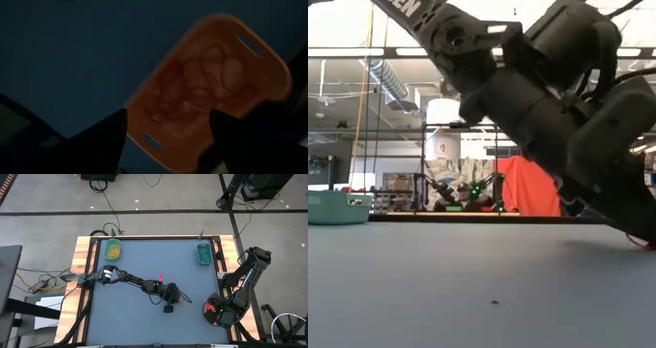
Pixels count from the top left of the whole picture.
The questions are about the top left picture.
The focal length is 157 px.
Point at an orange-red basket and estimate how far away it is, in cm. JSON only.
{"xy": [250, 92], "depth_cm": 17.3}
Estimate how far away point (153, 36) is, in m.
0.197
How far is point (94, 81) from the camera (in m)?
0.222
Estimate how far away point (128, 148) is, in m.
0.246
